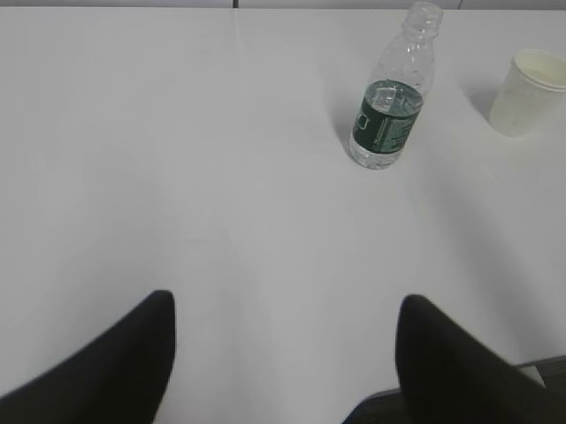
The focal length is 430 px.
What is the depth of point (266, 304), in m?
0.368
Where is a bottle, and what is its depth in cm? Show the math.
Position in the image: (401, 77)
Edges: (372, 73), (424, 96)
Apparent size = sqrt((424 - 372)^2 + (96 - 73)^2) = 57 px
Physical size ≈ 5.3 cm
Distance = focal length * physical size / apparent size = 430 * 5.3 / 57 = 40.0 cm
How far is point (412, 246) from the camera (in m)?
0.420
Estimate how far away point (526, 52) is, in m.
0.510
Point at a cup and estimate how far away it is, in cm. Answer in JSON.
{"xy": [533, 88], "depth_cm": 47.6}
